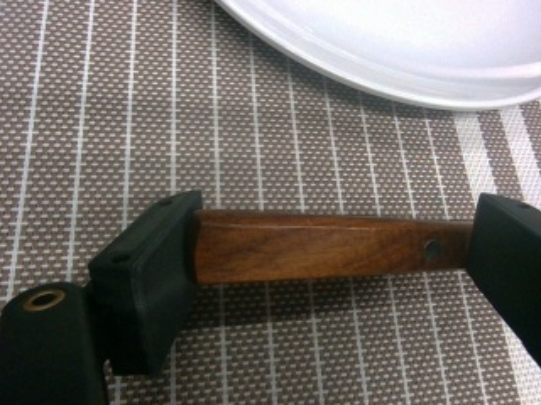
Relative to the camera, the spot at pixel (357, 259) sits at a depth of 8.1 cm.
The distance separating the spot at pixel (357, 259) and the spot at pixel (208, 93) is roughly 7.4 cm.
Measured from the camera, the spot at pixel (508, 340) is 11.1 cm away.
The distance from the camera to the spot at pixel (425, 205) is 12.1 cm.
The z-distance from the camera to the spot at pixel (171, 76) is 12.1 cm.
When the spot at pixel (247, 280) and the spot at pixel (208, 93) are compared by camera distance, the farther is the spot at pixel (208, 93).
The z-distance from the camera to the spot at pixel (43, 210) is 10.3 cm.
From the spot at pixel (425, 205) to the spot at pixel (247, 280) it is 7.3 cm.
